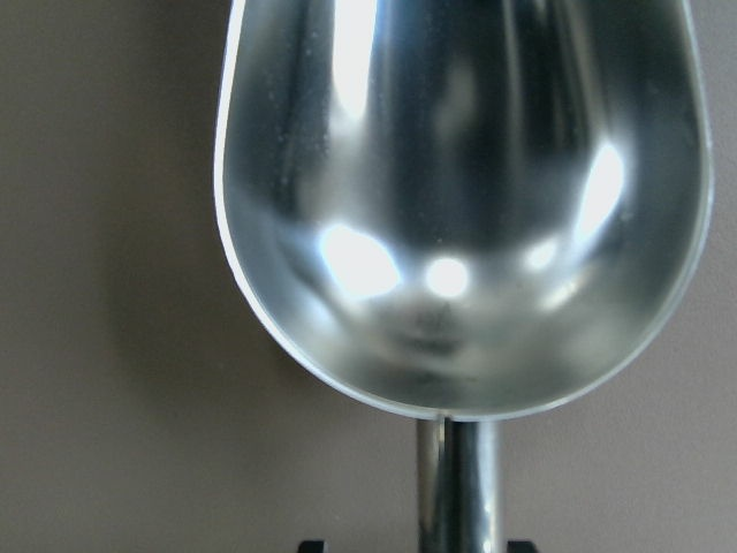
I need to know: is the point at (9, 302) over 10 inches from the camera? no
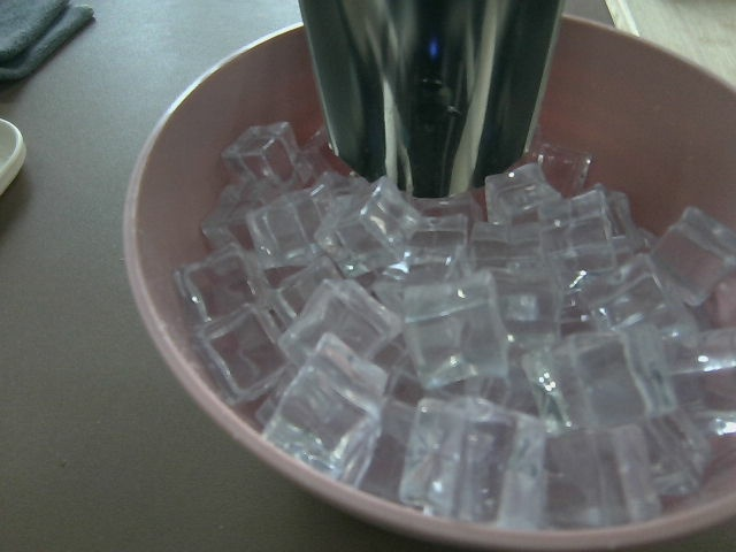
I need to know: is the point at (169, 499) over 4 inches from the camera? yes
